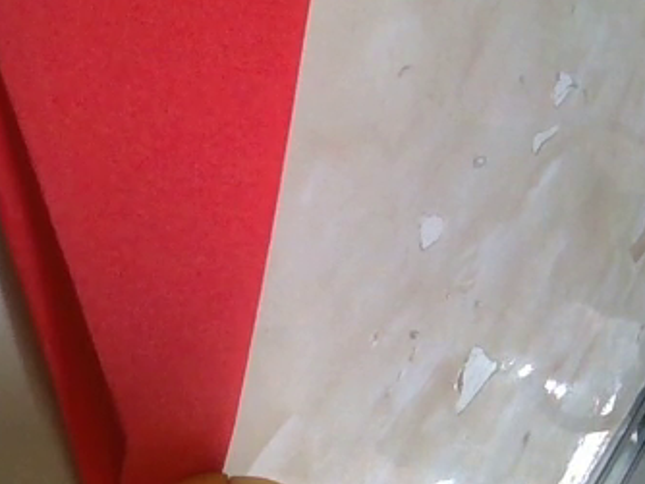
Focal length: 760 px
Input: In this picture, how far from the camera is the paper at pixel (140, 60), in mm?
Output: The z-distance from the camera to the paper at pixel (140, 60) is 65 millimeters.
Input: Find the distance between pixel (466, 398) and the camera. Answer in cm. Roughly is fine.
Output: Along the camera's viewing axis, pixel (466, 398) is 15 centimeters out.
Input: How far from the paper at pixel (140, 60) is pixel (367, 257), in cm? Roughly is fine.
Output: Straight-line distance, pixel (367, 257) to the paper at pixel (140, 60): 5 centimeters.
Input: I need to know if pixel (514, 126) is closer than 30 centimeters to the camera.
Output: yes
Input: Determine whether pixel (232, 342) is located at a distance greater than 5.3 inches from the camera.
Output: no
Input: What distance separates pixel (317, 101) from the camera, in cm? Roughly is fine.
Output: The depth of pixel (317, 101) is 9 centimeters.
